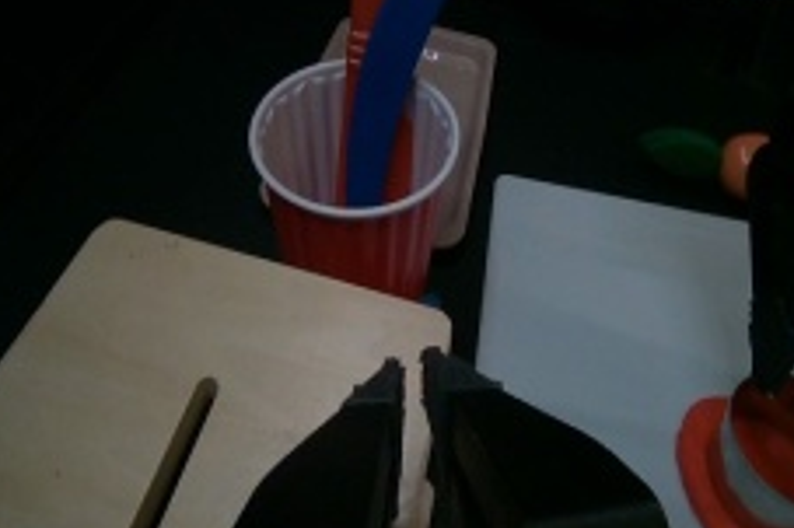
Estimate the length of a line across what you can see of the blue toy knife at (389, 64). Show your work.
Actual span ≈ 2.4 cm
Edge pixels: (366, 57), (413, 73)
Apparent span = √((413 − 366)² + (73 − 57)²) = 50 px
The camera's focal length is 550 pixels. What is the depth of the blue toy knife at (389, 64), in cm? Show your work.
Distance = focal length × actual span / apparent span = 550 × 2.4 / 50 = 26.4 cm
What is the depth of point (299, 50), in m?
0.48
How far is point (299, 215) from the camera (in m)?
0.22
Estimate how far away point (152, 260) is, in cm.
20.2
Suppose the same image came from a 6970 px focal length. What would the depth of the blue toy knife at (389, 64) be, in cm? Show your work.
Distance = focal length × actual span / apparent span = 6970 × 2.4 / 50 = 334.6 cm
